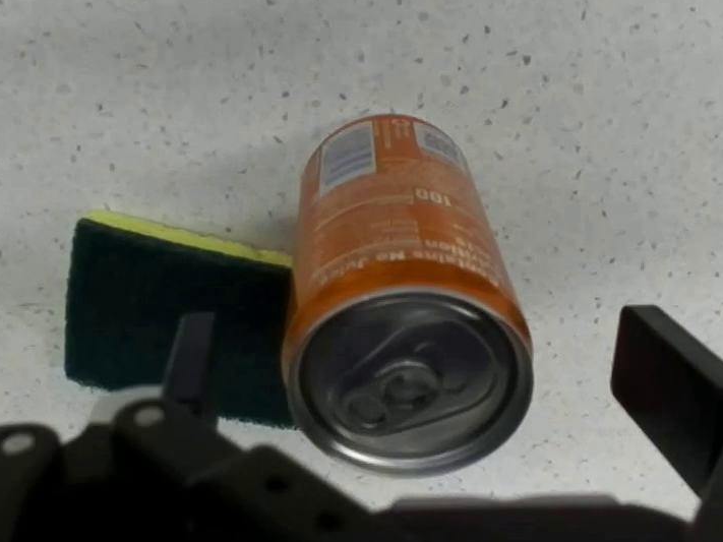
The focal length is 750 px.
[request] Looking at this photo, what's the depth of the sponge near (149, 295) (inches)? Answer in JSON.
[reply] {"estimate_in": 10.0}
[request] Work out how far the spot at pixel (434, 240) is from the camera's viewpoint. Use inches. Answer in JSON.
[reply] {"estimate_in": 6.9}
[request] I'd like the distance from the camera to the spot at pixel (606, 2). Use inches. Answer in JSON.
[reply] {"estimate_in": 9.1}
